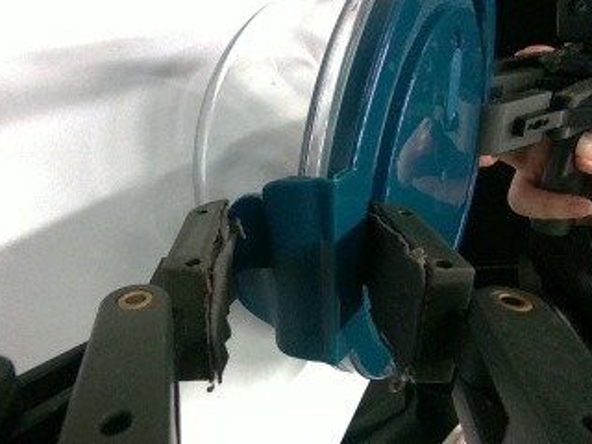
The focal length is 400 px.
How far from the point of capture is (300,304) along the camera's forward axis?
10.1cm

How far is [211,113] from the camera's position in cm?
19.8

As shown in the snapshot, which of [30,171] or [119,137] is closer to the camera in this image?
[30,171]

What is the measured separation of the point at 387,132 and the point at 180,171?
9.9cm

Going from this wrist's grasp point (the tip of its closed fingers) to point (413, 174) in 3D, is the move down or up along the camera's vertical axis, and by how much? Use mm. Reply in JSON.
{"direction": "up", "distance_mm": 24}

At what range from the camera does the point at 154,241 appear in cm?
15.3

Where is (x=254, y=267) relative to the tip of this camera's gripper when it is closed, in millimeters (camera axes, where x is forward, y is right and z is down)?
(-7, -11, 5)

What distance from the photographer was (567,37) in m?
0.250

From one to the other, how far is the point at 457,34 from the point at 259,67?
12.1 centimetres

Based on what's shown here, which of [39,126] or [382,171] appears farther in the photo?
[39,126]

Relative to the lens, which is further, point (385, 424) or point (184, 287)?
point (385, 424)

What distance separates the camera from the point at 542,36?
1.621 feet

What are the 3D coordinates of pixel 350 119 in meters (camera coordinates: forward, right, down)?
(0.098, 0.013, -0.025)

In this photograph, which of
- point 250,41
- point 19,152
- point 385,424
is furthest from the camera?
point 385,424

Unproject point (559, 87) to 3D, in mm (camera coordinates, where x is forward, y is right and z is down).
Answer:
(230, 143, -73)

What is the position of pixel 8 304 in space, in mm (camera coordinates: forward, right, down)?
(112, -85, 24)

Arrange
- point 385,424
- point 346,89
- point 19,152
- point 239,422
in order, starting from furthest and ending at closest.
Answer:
point 385,424 → point 239,422 → point 19,152 → point 346,89

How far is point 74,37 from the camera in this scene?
0.156 metres

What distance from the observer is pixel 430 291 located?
74 mm

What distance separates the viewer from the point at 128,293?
6.8 centimetres

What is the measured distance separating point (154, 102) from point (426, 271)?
14.6 centimetres

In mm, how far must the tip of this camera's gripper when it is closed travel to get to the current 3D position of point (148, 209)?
73

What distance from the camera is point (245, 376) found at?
0.536ft

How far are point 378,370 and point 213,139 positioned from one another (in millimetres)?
126

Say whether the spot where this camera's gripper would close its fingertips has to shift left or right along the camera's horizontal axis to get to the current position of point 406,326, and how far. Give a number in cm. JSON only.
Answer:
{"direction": "right", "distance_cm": 2.2}

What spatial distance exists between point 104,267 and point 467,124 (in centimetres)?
15.9

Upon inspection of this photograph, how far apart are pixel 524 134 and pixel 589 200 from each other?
0.097m
